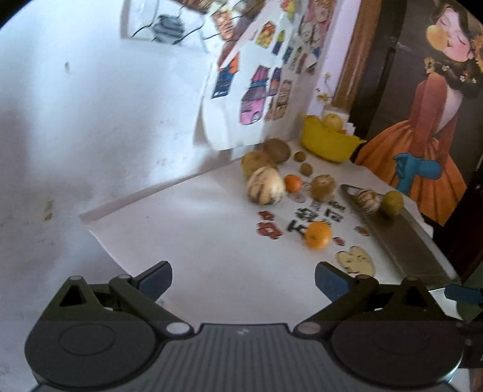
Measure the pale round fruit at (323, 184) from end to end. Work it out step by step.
Real size ~ 4.9 cm
Opposite edges: (323, 174), (323, 202)
Size in the image = 202 - 174 = 28 px
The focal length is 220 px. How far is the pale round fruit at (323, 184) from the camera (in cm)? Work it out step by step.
Distance = focal length * real size / size in the image = 220 * 4.9 / 28 = 38.5 cm
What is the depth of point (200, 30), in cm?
18.5
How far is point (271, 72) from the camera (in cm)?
35.1
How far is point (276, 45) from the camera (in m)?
0.31
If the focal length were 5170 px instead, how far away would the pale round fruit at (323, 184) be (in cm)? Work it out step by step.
Distance = focal length * real size / size in the image = 5170 * 4.9 / 28 = 904.8 cm
